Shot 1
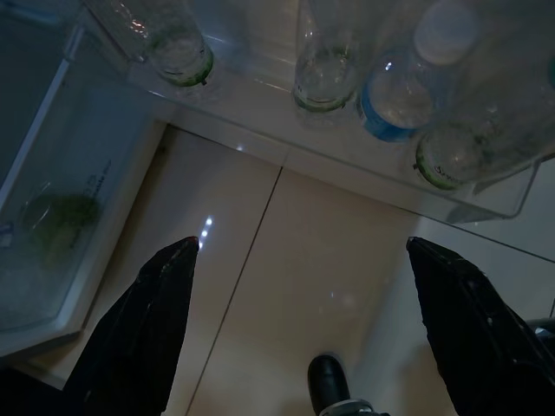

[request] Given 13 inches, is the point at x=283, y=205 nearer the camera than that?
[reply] No
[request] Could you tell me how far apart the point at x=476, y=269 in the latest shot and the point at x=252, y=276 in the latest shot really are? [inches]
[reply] That's roughly 23.2 inches.
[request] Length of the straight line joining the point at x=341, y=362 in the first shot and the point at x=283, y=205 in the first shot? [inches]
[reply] Straight line: 12.1 inches.
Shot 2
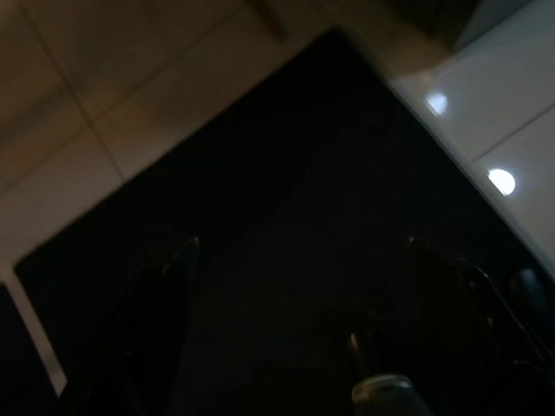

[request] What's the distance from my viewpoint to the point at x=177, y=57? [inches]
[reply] Its depth is about 32.1 inches.
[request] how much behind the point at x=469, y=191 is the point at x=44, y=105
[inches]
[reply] 9.4 inches, approximately.
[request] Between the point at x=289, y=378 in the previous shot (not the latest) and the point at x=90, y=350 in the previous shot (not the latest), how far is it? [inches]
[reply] Estimated: 25.2 inches.
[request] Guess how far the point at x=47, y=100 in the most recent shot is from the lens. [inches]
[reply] I'd estimate 32.3 inches.
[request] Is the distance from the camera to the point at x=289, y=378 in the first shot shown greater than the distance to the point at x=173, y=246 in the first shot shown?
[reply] Yes
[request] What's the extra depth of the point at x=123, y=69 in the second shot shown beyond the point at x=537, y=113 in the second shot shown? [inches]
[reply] It's 7.9 inches farther away.
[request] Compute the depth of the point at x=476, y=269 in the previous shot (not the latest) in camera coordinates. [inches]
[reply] Approximately 3.3 inches.
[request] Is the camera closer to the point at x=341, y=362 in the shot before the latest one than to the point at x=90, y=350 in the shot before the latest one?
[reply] No
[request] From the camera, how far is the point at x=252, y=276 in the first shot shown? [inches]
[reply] Close to 25.8 inches.
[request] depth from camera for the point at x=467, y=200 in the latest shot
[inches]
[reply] Around 22.9 inches.
